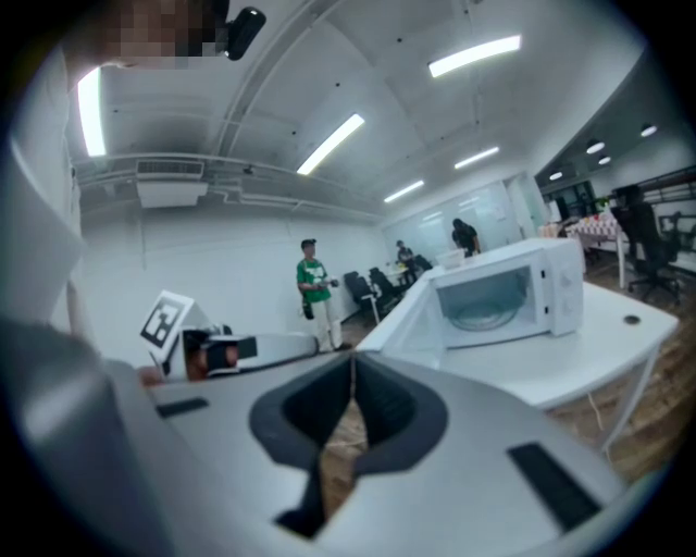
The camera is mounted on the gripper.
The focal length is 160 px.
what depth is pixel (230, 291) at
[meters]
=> 2.313 m
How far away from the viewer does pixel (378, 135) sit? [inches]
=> 117.7 in
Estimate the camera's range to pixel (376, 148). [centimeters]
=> 343.1 cm
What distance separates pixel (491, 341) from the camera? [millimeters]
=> 387 mm
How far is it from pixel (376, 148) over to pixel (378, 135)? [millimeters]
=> 443 mm
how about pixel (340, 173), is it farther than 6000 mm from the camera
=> no
